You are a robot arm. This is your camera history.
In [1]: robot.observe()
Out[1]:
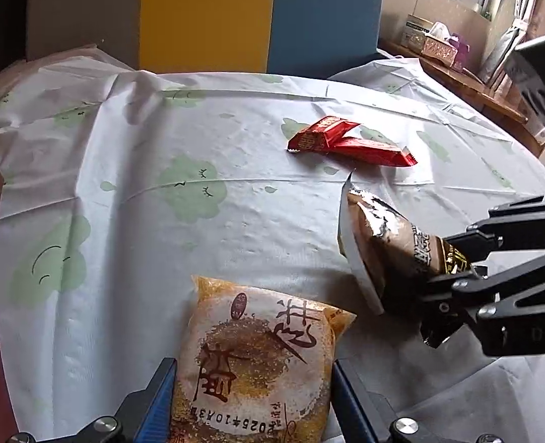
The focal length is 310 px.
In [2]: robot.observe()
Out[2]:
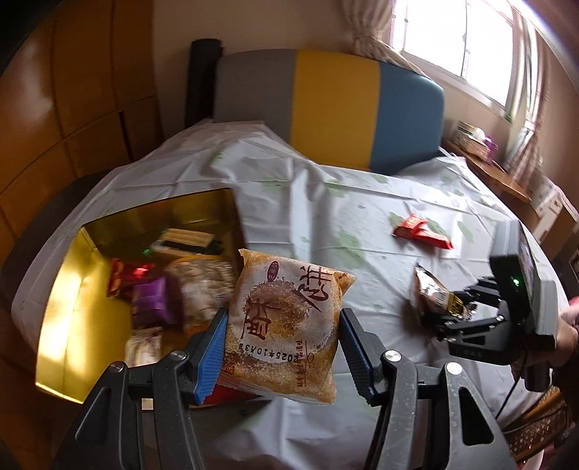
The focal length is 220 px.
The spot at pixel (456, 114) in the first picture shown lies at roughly 61.7 cm from the camera.
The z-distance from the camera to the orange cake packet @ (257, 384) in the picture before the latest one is 9.6 cm.
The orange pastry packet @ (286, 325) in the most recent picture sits 10.5 cm from the camera.
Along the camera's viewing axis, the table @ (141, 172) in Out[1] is 21.0 cm out.
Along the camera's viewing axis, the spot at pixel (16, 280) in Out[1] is 12.8 cm out.
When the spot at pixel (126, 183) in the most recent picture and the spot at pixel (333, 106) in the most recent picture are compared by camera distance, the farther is the spot at pixel (333, 106) in the most recent picture.
